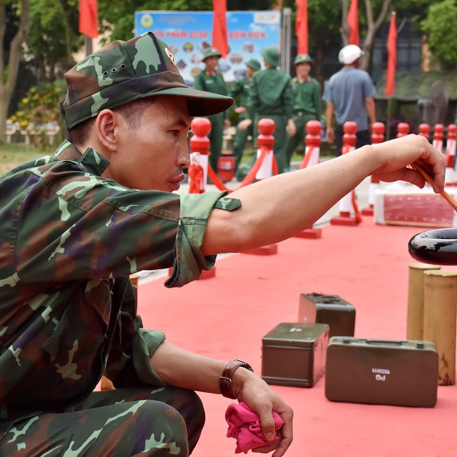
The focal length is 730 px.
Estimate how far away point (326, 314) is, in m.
3.89
